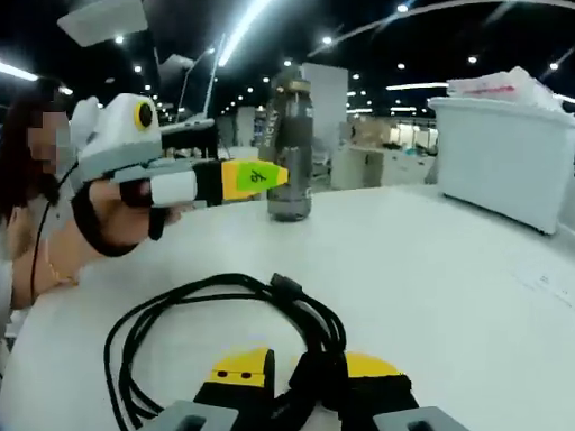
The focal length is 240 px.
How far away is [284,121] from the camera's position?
313 millimetres

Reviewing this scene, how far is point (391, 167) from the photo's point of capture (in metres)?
2.782

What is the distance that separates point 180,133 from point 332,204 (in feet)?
1.261

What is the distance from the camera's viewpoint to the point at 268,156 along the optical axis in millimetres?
307

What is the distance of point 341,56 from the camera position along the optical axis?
3994 mm

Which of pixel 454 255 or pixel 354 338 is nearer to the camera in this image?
pixel 354 338

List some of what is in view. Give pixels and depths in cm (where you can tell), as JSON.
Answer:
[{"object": "black data cable", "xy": [211, 304]}, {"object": "bottle", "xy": [291, 147], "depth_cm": 33.5}, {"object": "white desktop", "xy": [447, 293], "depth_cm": 18.0}, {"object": "person", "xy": [21, 203]}]

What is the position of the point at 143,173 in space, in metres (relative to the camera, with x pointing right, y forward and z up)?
(-0.107, 0.150, 0.033)

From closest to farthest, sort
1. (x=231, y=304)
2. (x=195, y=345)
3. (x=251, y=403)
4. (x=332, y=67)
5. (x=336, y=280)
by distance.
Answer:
(x=251, y=403) → (x=195, y=345) → (x=231, y=304) → (x=336, y=280) → (x=332, y=67)

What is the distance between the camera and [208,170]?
0.526 ft

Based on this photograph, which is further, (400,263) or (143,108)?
(400,263)

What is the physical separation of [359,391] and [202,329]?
13.4 centimetres

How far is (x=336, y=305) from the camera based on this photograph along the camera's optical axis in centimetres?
18.2

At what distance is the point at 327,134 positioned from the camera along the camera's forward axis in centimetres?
457.1

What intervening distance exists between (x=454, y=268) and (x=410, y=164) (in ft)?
8.765

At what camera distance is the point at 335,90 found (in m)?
4.493

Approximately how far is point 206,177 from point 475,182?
1.976 ft

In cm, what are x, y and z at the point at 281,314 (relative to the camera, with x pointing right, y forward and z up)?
(-0.6, 17.5, -7.8)
